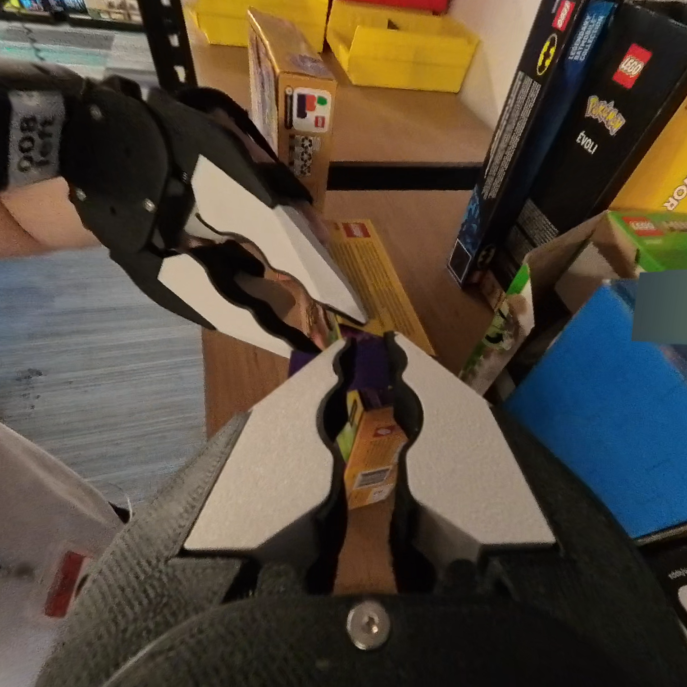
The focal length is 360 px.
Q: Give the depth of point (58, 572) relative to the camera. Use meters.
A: ~0.289 meters
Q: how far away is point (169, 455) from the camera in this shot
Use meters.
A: ~1.477 meters
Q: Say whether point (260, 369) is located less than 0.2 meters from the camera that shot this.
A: nope
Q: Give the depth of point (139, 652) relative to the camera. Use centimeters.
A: ~5.0 centimeters
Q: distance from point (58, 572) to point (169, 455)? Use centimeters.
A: ~130.4 centimeters
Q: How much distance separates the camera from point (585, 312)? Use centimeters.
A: ~13.4 centimeters
